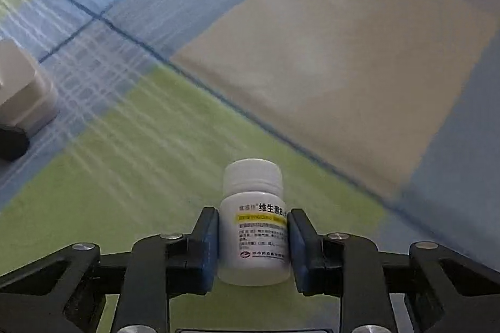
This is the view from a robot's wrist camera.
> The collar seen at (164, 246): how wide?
Collar not found
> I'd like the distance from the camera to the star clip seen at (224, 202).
No star clip visible
